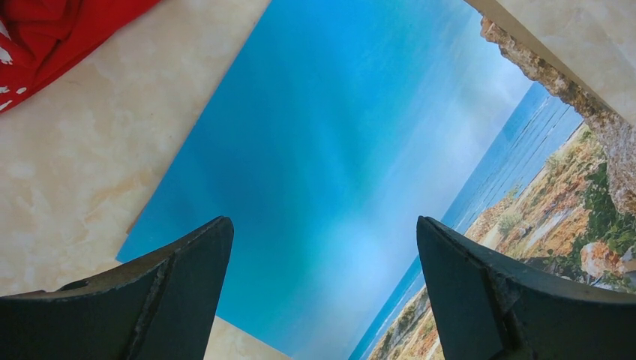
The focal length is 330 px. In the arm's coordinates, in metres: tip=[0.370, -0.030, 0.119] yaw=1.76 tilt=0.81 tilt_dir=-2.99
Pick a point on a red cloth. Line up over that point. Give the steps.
Red cloth: pixel (54, 30)
Going straight down, the gripper lands at: (318, 198)
Offset right in the picture: about -0.159 m
Offset up in the picture: about 0.106 m
Picture right, in the arm's axes = (cos(yaw), sin(yaw)) = (cos(1.76), sin(1.76)) = (-0.188, 0.982)
Picture up, in the arm's axes = (-sin(yaw), cos(yaw)) = (-0.982, -0.188)
Move = offset right * picture right + offset up * picture up = -0.159 * (-0.188, 0.982) + 0.106 * (-0.982, -0.188) = (-0.074, -0.176) m
Target = tip + move = (0.370, -0.030) + (-0.074, -0.176) = (0.296, -0.206) m
Distance to move = sqrt((-0.074)^2 + (-0.176)^2) = 0.191 m
Lined up already (within 0.02 m)? 0.191 >= 0.02, so no
